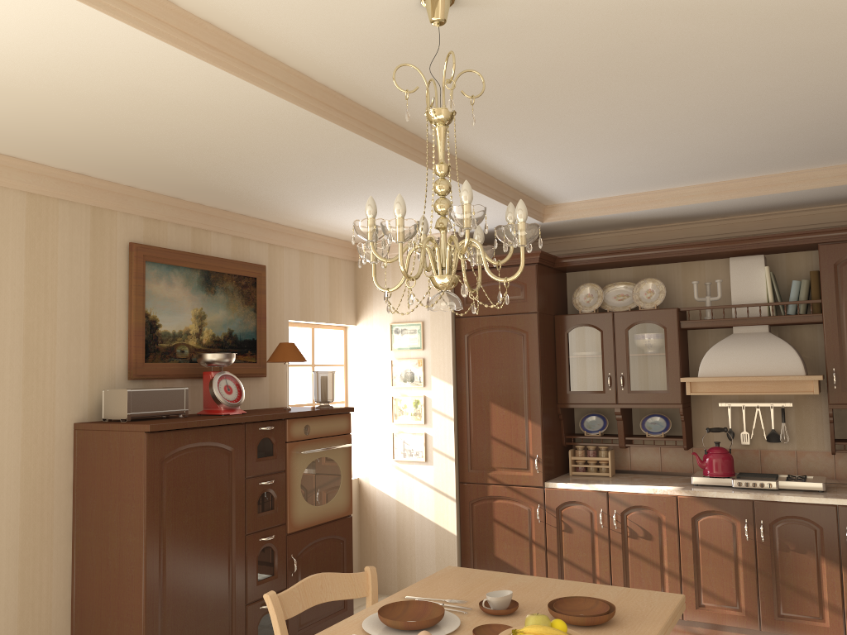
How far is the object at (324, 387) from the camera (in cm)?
438.2
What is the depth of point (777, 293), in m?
4.45
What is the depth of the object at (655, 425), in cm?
477.8
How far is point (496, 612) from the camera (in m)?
2.32
